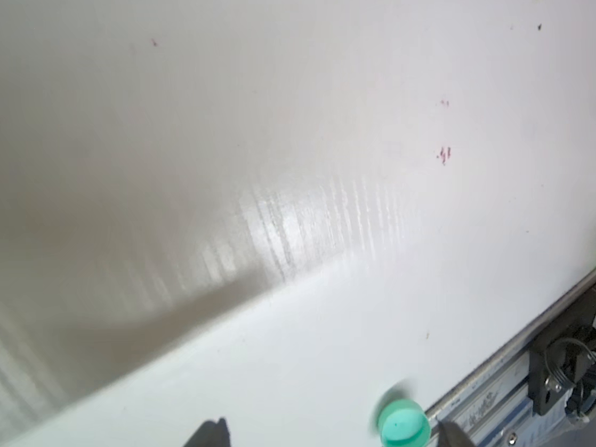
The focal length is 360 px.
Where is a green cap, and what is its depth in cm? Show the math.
Location: (405, 431)
Endpoints: (380, 435), (427, 419)
Size in pixels = √((427 − 380)² + (435 − 419)²) = 50 px
Real size ≈ 2.7 cm
Distance = focal length × real size ÷ size in pixels = 360 × 2.7 ÷ 50 = 19.4 cm
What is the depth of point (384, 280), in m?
0.160
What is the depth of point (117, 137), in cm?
9.3
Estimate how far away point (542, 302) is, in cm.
24.8
